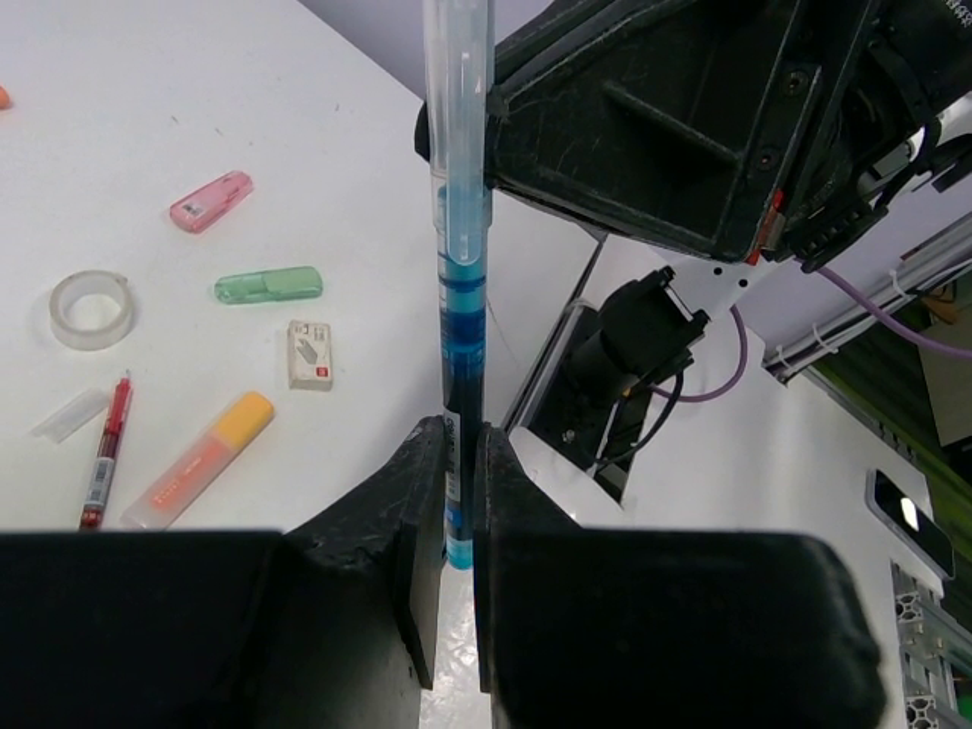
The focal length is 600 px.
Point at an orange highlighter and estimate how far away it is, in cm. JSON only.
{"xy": [198, 459], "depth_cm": 37.7}
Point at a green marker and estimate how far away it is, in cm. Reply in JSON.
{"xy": [268, 284], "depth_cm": 47.5}
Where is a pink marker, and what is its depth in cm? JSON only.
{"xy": [211, 201], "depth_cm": 48.9}
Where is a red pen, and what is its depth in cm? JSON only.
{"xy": [105, 471], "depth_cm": 35.4}
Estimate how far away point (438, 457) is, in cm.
11.6
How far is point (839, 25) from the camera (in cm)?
14.7
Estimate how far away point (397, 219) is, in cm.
60.3
